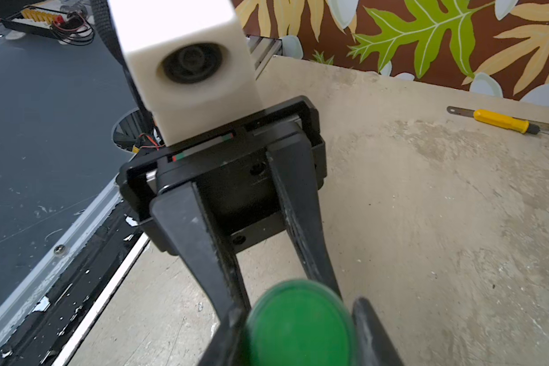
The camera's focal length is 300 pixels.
[INFO] the green lid camera distance: 8.0 cm
